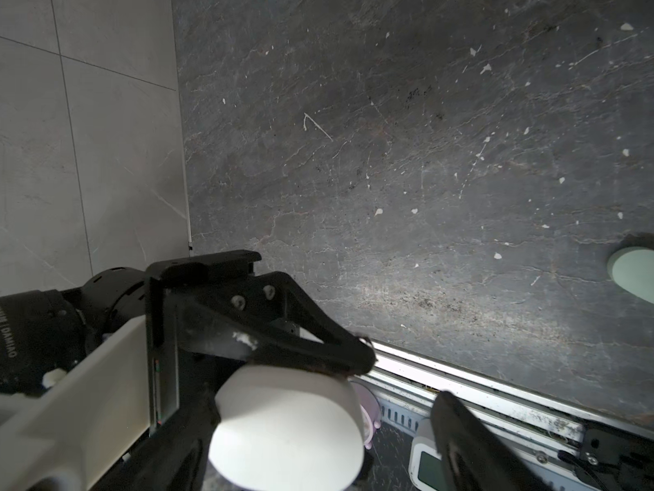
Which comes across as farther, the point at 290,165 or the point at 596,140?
the point at 290,165

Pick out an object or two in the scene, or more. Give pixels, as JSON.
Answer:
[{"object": "case", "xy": [289, 429]}]

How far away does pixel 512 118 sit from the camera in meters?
0.310

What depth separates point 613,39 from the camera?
262 millimetres

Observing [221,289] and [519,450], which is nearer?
[221,289]

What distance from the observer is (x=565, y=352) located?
1.041ft

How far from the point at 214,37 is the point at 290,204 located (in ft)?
1.131

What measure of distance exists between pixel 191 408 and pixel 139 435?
0.073m

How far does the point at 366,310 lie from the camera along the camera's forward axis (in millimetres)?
445

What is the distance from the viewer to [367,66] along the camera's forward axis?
0.385 m

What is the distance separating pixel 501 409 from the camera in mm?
361

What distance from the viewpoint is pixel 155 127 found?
65.4 centimetres

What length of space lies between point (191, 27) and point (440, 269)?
0.646 m

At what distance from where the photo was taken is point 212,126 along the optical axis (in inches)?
22.47

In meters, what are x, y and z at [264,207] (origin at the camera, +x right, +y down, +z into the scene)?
(-0.121, -0.068, 0.529)

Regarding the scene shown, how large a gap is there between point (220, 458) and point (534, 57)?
1.352ft

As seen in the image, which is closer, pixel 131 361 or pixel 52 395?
pixel 52 395

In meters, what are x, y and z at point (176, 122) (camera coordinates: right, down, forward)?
(-0.383, -0.292, 0.697)
